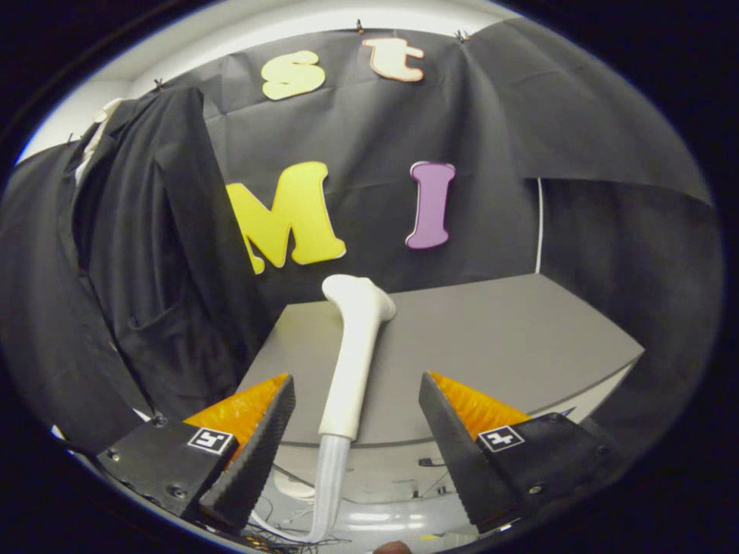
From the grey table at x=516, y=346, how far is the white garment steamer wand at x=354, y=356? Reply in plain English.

Somewhere around 18.5 centimetres.

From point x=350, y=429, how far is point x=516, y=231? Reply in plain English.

Somewhere around 79.7 centimetres.

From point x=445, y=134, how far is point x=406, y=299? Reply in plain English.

Somewhere around 57.9 centimetres.

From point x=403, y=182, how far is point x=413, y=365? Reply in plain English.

Somewhere around 57.6 centimetres.

